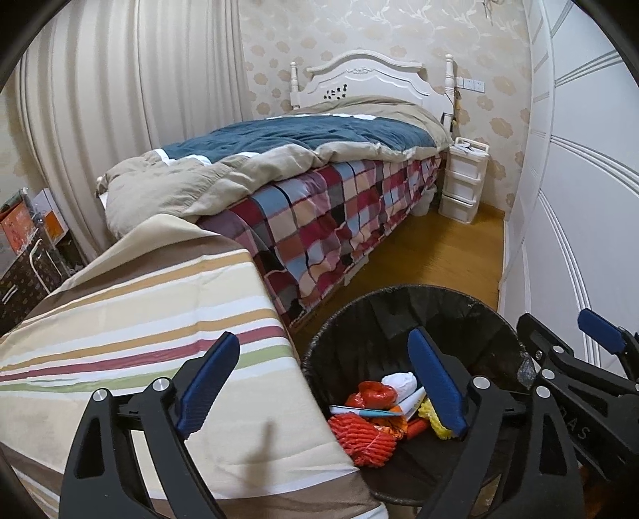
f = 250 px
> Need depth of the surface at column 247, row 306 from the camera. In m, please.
0.206 metres
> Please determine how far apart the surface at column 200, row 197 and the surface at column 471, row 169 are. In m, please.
1.617 metres
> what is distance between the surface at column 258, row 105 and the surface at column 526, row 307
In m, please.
2.666 metres
